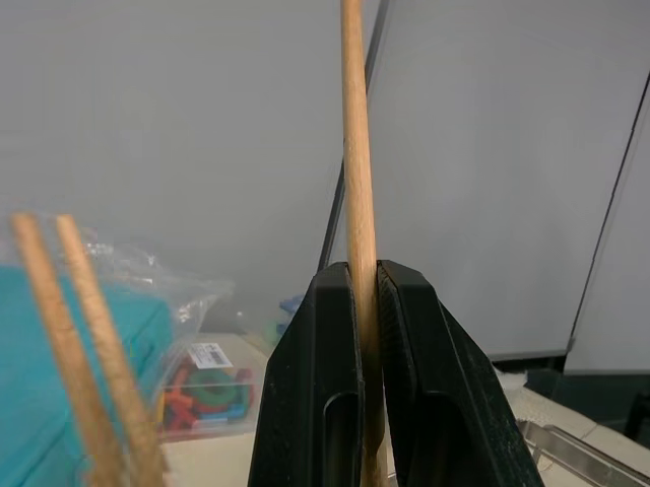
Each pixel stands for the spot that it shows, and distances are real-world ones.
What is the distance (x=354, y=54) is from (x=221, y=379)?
14.08 inches

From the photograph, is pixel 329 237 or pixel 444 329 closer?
pixel 444 329

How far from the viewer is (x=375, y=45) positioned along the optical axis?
0.791 m

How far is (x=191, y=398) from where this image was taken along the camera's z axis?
1.208ft

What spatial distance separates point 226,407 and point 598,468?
0.301m

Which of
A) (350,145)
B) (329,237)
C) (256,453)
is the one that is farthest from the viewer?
(329,237)

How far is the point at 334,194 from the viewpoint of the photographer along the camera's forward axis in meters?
0.858

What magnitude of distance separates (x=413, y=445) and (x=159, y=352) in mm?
325

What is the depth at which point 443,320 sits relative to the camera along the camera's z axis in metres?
0.069

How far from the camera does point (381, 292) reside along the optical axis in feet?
0.269

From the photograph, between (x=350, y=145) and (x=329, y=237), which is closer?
(x=350, y=145)

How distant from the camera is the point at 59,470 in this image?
20.8cm

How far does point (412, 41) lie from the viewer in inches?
32.06

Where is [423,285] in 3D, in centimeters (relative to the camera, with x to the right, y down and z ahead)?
(1.8, 0.8, 7.6)

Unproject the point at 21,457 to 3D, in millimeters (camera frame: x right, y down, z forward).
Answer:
(-150, 105, 196)

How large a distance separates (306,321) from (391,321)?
0.016m

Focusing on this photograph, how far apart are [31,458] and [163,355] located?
0.149 meters

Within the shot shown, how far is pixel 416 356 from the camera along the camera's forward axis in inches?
2.45

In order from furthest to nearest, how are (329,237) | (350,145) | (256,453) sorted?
(329,237)
(350,145)
(256,453)

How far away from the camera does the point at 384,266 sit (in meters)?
0.086

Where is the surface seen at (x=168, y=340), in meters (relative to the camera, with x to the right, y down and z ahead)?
(-0.142, 0.086, 0.360)

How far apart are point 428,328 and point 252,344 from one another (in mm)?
538
